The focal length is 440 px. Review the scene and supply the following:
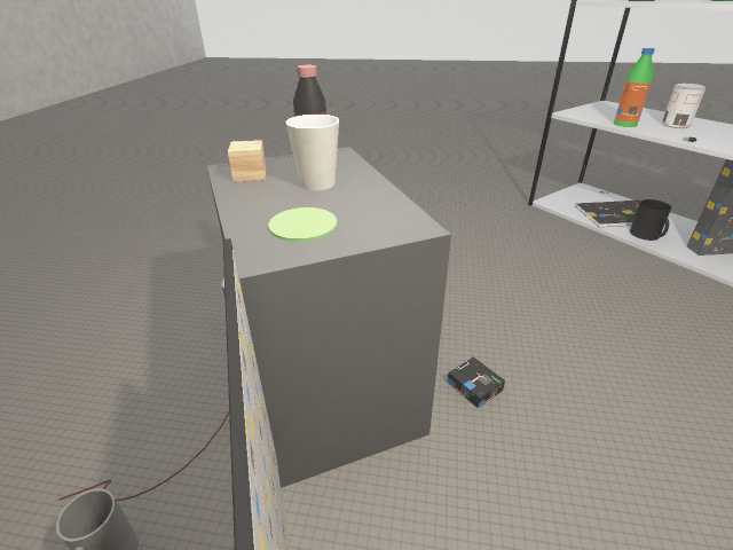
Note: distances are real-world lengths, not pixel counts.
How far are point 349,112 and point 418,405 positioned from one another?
2381 mm

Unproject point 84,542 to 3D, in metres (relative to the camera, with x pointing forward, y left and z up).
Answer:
(0.556, 0.359, -0.340)

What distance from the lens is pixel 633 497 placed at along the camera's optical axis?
696 mm

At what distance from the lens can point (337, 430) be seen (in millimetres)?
692

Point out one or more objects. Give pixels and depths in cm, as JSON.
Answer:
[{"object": "box", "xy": [475, 382], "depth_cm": 86.0}, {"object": "block", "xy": [246, 160], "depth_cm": 70.9}, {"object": "coaster", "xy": [302, 224], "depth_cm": 58.8}, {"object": "cup", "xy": [314, 149], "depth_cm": 64.8}]

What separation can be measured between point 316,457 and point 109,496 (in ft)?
0.966

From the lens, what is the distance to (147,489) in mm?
717

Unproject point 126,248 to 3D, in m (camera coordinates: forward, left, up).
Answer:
(1.375, 0.754, 0.085)

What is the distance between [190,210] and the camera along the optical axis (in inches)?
62.97

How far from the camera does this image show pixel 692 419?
818mm

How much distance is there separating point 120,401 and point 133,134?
2018mm

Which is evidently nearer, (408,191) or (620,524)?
(620,524)

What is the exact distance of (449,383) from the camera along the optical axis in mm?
893

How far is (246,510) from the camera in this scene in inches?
8.57

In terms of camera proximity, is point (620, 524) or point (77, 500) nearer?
point (77, 500)

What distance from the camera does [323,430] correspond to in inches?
26.74

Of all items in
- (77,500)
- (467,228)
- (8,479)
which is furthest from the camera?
(467,228)

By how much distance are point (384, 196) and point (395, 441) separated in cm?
42.5
